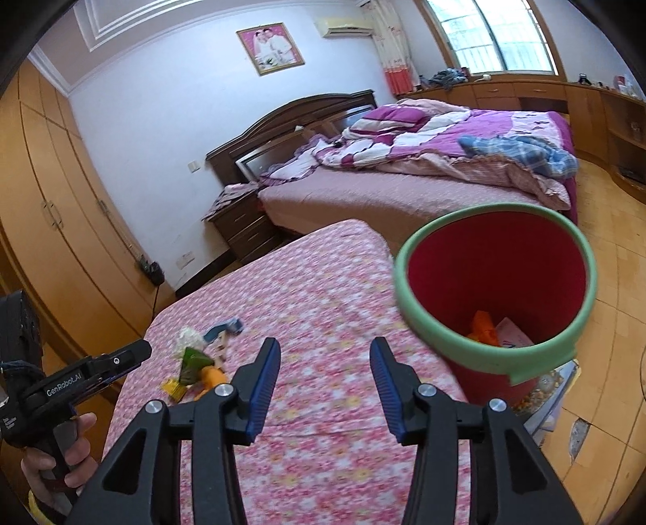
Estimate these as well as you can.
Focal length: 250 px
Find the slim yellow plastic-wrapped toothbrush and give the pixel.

Can't see any slim yellow plastic-wrapped toothbrush.

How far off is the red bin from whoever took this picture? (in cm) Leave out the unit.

34.8

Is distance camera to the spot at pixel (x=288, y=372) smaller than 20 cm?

No.

